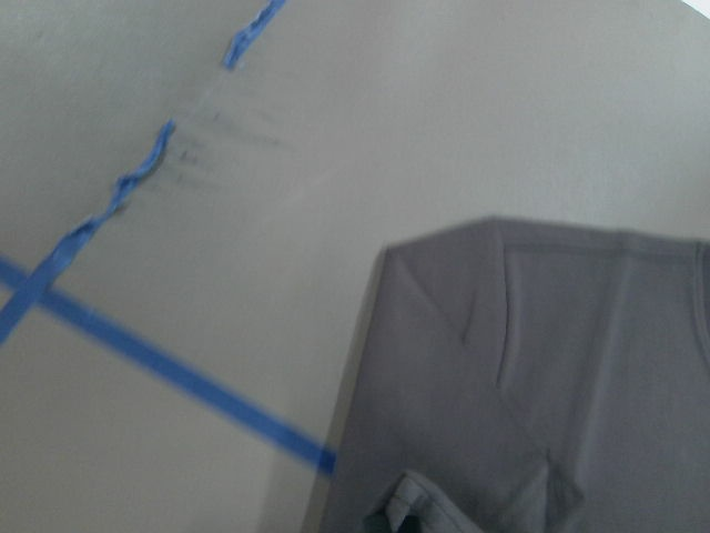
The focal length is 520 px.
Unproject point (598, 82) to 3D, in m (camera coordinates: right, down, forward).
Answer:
(0.158, -0.122, 0.336)

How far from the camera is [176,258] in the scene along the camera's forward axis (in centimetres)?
23.9

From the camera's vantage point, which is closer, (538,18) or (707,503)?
(707,503)

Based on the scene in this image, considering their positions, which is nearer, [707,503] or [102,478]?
[102,478]

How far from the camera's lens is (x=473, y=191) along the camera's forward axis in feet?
0.946

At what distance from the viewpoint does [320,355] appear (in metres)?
0.240

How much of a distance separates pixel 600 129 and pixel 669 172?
0.171 feet

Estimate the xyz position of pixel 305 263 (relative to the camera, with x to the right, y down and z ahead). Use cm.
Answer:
(-2.4, -0.3, 25.3)

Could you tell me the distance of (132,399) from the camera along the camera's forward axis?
0.711 ft

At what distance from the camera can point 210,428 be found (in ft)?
0.720

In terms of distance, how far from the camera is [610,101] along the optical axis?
0.333 meters

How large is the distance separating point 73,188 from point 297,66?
133 millimetres

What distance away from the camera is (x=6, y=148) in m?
0.238

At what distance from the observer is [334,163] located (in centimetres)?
27.4

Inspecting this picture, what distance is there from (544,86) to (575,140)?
0.041 m

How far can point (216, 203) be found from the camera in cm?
25.2

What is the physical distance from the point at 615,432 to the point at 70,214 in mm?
284

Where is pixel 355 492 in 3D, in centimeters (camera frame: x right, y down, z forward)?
(0.0, 9.6, 22.3)

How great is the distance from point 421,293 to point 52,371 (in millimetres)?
168

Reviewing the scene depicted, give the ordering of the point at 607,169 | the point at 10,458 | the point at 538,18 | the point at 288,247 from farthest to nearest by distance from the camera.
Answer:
the point at 538,18, the point at 607,169, the point at 288,247, the point at 10,458

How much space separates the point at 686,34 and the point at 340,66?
266 mm

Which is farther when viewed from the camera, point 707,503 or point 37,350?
point 707,503

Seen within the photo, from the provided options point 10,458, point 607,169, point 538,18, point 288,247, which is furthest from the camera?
point 538,18
